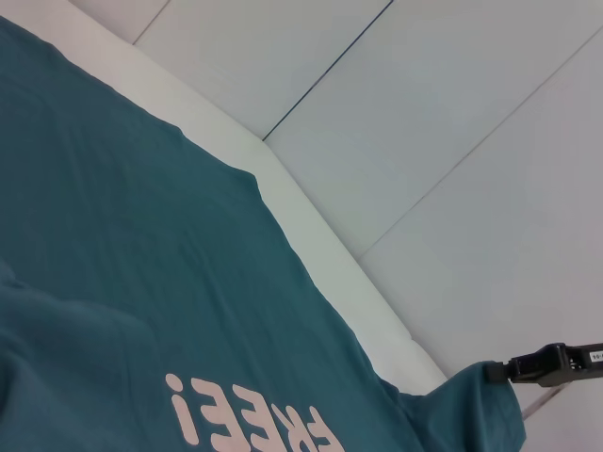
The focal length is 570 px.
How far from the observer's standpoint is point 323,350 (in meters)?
0.588

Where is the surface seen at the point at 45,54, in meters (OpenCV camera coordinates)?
(-0.267, -0.189, 0.620)

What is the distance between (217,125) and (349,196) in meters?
0.298

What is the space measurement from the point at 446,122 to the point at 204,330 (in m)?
0.773

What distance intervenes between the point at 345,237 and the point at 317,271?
33.5 centimetres

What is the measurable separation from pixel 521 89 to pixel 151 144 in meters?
0.664

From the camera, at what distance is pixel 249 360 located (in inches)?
17.86

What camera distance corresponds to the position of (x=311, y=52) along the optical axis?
1.209m

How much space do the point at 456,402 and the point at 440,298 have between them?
410mm

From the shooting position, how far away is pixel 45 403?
251 mm

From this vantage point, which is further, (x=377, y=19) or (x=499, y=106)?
(x=377, y=19)

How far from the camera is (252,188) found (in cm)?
84.8

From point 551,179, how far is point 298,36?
22.16 inches

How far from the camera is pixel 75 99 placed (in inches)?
23.40

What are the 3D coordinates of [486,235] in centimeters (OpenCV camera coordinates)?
(32.2, 1.0, 97.4)

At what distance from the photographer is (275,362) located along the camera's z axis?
486 mm

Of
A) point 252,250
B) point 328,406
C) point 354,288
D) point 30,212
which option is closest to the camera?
point 30,212

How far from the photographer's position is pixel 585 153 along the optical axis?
0.916 metres

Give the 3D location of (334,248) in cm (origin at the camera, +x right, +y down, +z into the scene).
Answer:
(7.1, 3.2, 103.2)

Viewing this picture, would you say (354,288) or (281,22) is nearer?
(354,288)

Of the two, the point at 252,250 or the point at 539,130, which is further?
the point at 539,130

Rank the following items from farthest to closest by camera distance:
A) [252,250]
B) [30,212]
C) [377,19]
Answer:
[377,19] > [252,250] > [30,212]

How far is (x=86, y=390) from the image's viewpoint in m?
0.287
